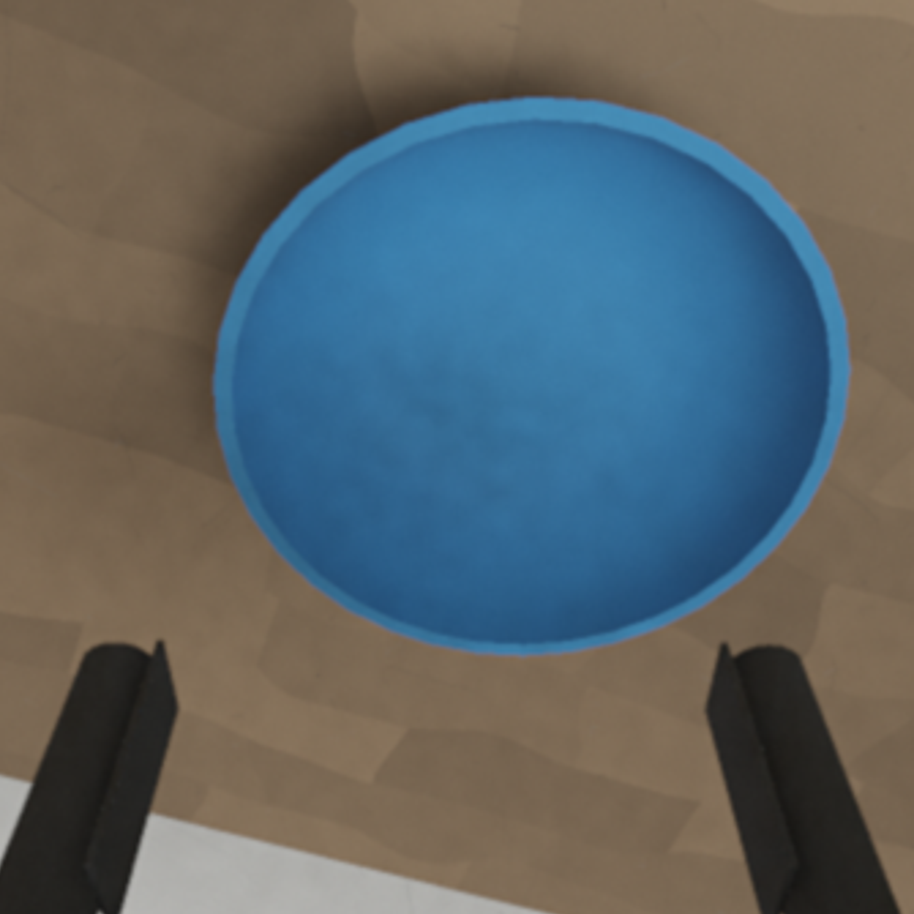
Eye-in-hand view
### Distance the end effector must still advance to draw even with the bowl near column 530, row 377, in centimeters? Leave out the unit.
9.2

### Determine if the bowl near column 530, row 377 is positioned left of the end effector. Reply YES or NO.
NO.

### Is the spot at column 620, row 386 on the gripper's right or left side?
right

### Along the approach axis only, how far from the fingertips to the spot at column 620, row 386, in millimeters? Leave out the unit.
92

